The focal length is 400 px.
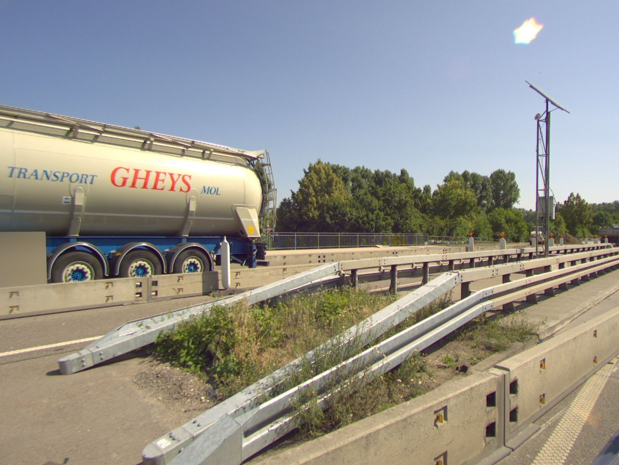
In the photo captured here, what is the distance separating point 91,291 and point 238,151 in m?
5.43

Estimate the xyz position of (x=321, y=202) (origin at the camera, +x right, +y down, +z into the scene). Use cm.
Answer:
(146, -348, 4691)

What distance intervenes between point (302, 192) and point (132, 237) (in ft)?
127

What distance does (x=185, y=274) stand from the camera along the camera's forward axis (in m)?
8.98

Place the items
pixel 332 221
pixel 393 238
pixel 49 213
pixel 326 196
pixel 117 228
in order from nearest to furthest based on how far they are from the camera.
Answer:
pixel 49 213
pixel 117 228
pixel 393 238
pixel 332 221
pixel 326 196

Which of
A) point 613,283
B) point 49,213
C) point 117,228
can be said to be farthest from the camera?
point 613,283

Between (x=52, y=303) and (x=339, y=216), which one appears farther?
(x=339, y=216)

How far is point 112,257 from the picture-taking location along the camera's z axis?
29.5 feet

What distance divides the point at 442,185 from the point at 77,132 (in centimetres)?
5472

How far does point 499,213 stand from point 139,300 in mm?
82400

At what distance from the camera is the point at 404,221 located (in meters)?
43.1

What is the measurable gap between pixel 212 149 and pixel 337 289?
5878mm

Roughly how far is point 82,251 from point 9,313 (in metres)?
2.40

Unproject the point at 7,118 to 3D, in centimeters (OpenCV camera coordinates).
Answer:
(-607, -220, 807)

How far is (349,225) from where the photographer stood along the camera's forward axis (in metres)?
41.1

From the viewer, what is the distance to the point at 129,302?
812cm

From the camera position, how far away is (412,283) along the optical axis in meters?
10.4

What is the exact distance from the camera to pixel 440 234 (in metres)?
48.4

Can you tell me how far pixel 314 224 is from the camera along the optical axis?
4536 centimetres

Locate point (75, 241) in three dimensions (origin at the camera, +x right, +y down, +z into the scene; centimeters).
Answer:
(-521, 19, 896)

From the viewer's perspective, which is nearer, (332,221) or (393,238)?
(393,238)

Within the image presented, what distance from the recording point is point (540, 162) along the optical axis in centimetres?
1385
